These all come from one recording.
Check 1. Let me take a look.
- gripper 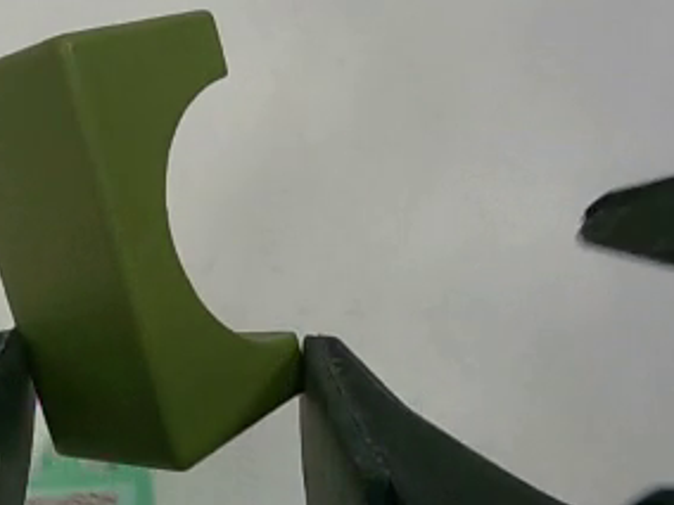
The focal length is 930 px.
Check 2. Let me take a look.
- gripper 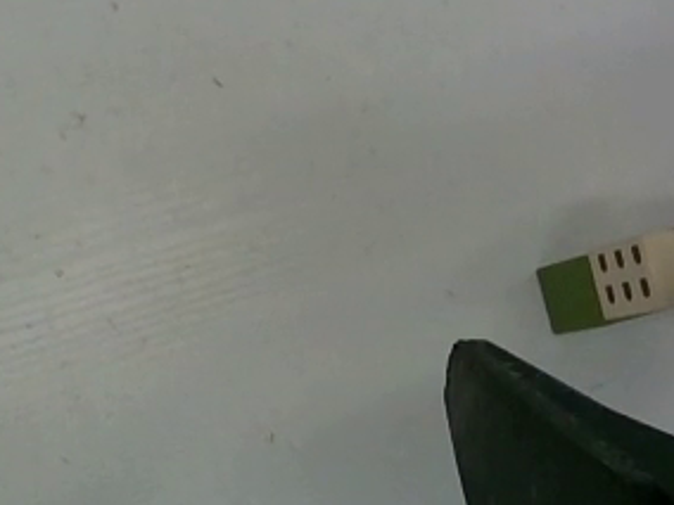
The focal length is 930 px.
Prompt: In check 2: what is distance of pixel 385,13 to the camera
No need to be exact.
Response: Close to 0.41 m.

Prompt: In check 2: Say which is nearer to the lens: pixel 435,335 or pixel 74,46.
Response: Pretty sure it's pixel 74,46.

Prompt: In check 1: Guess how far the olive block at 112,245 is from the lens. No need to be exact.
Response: Depth: 0.13 m.

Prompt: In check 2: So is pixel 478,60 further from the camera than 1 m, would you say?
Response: No.

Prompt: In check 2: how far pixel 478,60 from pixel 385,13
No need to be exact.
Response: Somewhere around 0.05 m.

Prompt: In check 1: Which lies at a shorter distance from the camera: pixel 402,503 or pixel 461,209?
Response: Should be pixel 402,503.

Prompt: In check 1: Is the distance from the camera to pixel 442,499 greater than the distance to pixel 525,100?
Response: No.

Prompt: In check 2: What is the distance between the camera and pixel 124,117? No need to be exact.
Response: Maybe 0.34 m.

